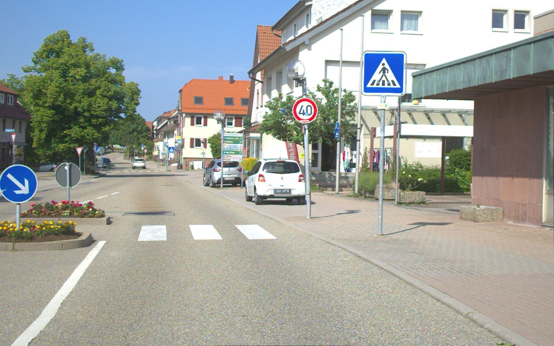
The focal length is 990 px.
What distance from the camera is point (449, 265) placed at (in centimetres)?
1346

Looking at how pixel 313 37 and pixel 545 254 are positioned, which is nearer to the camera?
pixel 545 254

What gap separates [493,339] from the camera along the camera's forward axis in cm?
821

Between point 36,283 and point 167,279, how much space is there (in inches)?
62.1

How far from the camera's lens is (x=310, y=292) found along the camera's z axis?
436 inches

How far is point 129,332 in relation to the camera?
8.53 metres

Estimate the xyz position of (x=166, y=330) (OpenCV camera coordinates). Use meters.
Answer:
(-0.94, 1.39, 8.58)

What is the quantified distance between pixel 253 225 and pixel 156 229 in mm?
2301

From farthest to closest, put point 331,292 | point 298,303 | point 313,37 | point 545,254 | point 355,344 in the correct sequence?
point 313,37
point 545,254
point 331,292
point 298,303
point 355,344

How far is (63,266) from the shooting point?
13563 mm

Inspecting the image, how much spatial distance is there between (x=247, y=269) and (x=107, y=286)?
245 cm

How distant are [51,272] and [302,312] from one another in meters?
4.44

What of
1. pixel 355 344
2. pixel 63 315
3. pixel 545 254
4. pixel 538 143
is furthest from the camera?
pixel 538 143

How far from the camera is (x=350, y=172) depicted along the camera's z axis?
47378 mm

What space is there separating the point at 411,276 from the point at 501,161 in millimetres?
11145

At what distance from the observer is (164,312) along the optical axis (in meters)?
9.69

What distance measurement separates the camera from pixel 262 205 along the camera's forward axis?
30315 mm

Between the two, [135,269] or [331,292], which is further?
[135,269]

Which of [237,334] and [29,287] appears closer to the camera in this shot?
[237,334]

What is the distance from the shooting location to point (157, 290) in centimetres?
1118

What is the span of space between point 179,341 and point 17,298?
299 centimetres

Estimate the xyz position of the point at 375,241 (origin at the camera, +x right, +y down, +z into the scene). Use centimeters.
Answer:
(178, 126, 1756)

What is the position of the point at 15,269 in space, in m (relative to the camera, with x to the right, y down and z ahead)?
(-3.45, 1.32, 13.14)
